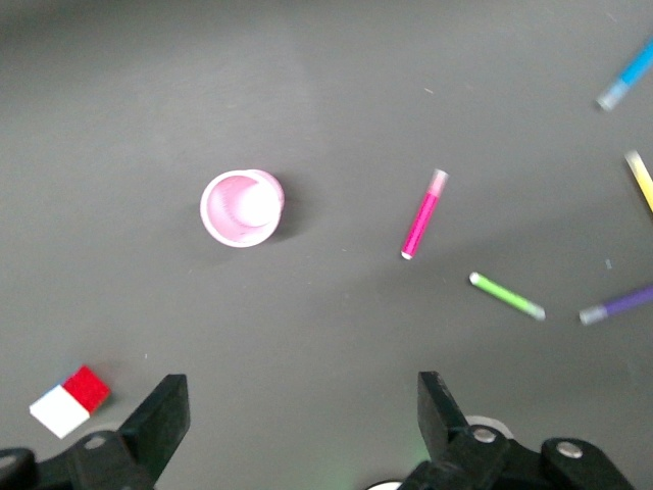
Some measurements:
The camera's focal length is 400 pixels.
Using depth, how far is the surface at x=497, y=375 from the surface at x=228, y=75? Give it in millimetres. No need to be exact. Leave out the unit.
605

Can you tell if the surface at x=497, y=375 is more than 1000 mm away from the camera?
No

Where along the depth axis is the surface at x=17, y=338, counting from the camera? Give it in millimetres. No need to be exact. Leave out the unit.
591

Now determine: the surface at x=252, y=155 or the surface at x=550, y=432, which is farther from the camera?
surface at x=550, y=432

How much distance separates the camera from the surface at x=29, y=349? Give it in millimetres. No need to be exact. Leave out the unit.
597

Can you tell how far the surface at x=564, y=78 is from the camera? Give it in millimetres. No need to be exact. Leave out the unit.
534

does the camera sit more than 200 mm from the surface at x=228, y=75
Yes

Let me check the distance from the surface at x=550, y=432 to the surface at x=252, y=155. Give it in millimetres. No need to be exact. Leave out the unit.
665

